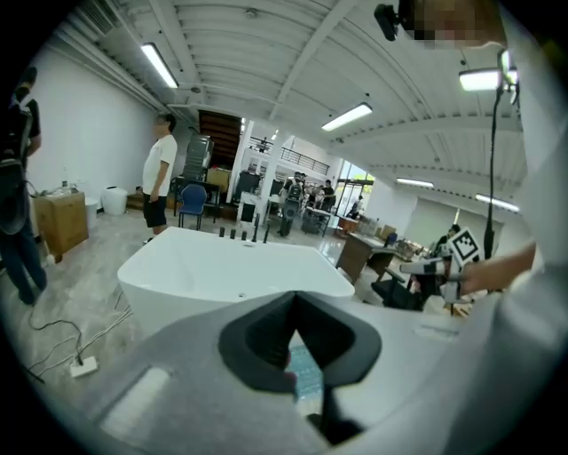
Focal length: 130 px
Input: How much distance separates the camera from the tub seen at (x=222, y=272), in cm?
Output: 113.8cm
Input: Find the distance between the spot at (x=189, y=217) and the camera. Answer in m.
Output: 2.654m
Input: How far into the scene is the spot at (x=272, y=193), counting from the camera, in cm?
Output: 364.7cm
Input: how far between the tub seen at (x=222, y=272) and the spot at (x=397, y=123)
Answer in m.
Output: 3.423m
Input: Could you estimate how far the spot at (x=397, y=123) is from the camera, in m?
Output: 1.624m
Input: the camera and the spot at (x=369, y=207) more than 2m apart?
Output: Yes
